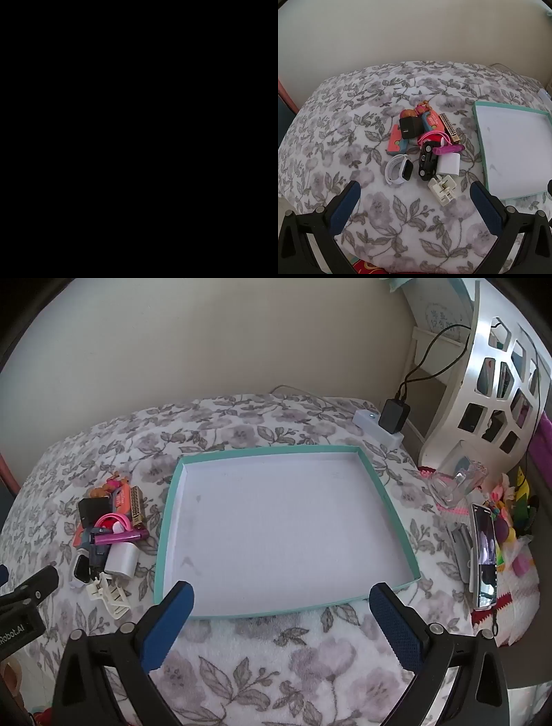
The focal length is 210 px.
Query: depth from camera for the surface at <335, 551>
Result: The depth at the surface at <335, 551> is 25.2 centimeters.
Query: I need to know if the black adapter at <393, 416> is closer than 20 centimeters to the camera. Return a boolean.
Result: false
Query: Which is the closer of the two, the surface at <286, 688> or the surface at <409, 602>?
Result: Comparing the surface at <286, 688> and the surface at <409, 602>, the smaller distance from the camera belongs to the surface at <286, 688>.
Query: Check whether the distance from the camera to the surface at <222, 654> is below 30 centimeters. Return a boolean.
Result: true
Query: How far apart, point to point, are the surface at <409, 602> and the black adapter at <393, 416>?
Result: The 3D distance between the surface at <409, 602> and the black adapter at <393, 416> comes to 33.6 centimeters.
